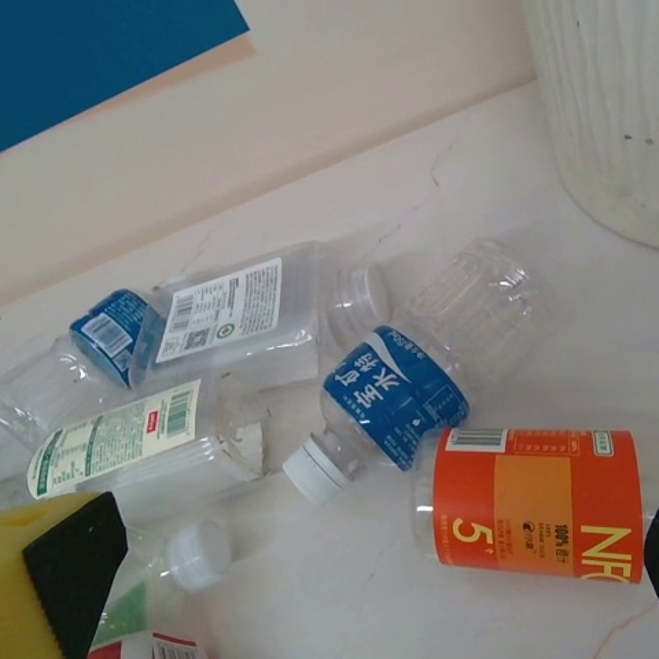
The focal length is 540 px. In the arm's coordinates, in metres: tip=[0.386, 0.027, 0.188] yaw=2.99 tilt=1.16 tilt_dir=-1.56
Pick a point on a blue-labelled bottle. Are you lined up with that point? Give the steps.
Blue-labelled bottle: at (400, 391)
Spot straight below the gripper: (528, 652)
Gap right in the image ≈ -0.034 m
Gap up in the image ≈ 0.099 m
Image right, in the arm's axes = (cos(yaw), sin(yaw)) = (cos(2.99), sin(2.99)) = (-0.989, 0.151)
Image up, in the arm's axes = (-sin(yaw), cos(yaw)) = (-0.151, -0.989)
Move = gap right × image right + gap up × image up = -0.034 × (-0.989, 0.151) + 0.099 × (-0.151, -0.989) = (0.019, -0.103) m
Target = tip + move = (0.386, 0.027) + (0.019, -0.103) = (0.405, -0.076) m
Distance to move = √(0.019² + (-0.103)²) = 0.105 m
Lined up (within 0.02 m)? 0.105 ≥ 0.02, so no
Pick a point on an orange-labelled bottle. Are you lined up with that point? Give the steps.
Orange-labelled bottle: at (537, 501)
Spot straight below the gripper: (528, 652)
Gap right in the image ≈ 0.018 m
Gap up in the image ≈ 0.040 m
Image right, in the arm's axes = (cos(yaw), sin(yaw)) = (cos(2.99), sin(2.99)) = (-0.989, 0.151)
Image up, in the arm's axes = (-sin(yaw), cos(yaw)) = (-0.151, -0.989)
Move = gap right × image right + gap up × image up = 0.018 × (-0.989, 0.151) + 0.040 × (-0.151, -0.989) = (-0.024, -0.037) m
Target = tip + move = (0.386, 0.027) + (-0.024, -0.037) = (0.362, -0.010) m
Distance to move = √((-0.024)² + (-0.037)²) = 0.044 m
Lined up (within 0.02 m)? 0.044 ≥ 0.02, so no
